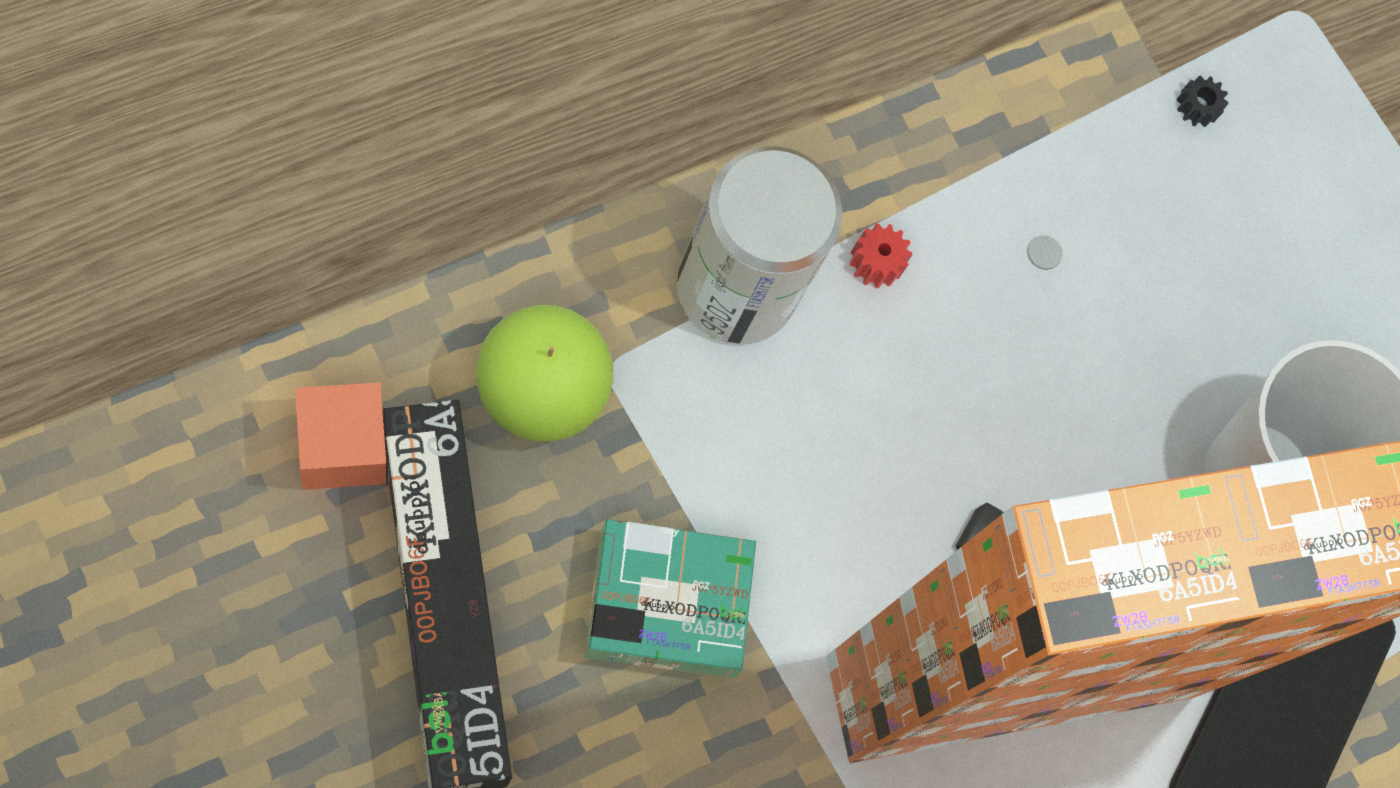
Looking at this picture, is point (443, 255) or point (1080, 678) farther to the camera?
point (443, 255)

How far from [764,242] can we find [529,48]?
1026mm

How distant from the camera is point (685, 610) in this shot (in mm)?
1057

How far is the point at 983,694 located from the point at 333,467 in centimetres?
35.8

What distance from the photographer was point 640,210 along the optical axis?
3.755 feet

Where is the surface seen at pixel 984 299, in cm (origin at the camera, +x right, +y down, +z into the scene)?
(15.6, -5.2, 115.9)

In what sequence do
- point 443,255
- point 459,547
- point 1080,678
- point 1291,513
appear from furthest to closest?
point 443,255
point 459,547
point 1080,678
point 1291,513

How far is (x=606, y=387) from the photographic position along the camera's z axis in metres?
1.065

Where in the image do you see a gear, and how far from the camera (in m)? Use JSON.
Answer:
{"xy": [880, 255], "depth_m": 1.136}

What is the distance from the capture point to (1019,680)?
82.7 centimetres

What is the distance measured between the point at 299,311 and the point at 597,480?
853mm

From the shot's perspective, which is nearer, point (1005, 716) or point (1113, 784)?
point (1005, 716)

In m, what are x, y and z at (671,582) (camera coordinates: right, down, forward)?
(-0.014, 0.095, 1.060)

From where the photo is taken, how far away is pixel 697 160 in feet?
6.514

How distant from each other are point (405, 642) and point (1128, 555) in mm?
424

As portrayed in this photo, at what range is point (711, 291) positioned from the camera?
107.2cm

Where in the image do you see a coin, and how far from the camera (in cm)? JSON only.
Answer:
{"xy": [1044, 252], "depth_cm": 117.0}

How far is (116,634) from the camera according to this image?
1.040 metres

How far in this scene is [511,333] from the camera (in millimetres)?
1053
